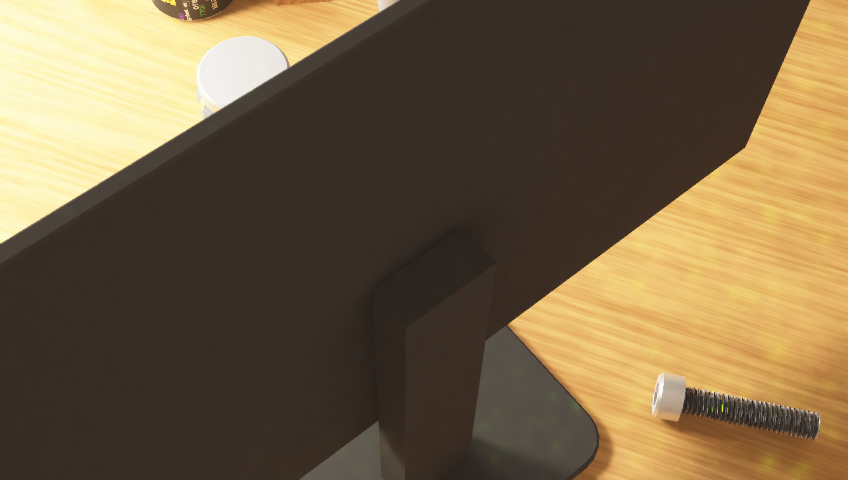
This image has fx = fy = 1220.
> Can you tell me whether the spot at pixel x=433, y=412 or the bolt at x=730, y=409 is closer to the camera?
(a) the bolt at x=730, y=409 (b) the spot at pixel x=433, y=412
b
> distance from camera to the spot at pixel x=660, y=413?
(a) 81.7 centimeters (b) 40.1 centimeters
a
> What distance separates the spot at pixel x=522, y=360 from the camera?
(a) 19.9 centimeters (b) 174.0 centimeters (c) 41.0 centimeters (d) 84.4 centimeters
d
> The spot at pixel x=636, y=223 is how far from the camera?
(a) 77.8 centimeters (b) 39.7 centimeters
a
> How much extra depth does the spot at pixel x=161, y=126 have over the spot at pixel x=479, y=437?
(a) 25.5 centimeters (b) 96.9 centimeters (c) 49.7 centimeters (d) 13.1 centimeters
d
